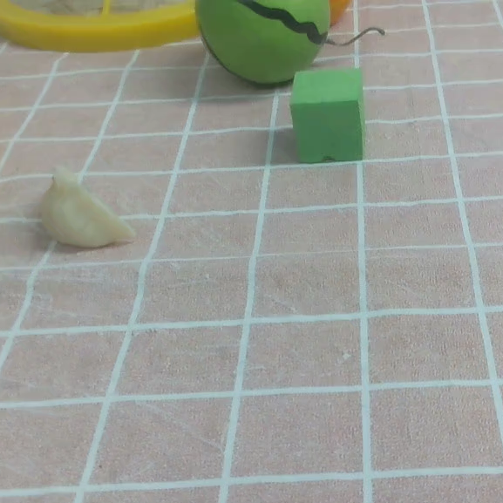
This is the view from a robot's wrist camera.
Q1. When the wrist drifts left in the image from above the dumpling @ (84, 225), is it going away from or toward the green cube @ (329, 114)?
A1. away from

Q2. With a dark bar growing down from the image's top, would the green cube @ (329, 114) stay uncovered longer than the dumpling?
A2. no

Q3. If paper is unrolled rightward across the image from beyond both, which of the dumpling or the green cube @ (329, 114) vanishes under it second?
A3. the green cube

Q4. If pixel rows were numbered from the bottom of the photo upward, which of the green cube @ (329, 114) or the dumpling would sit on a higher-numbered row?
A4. the green cube

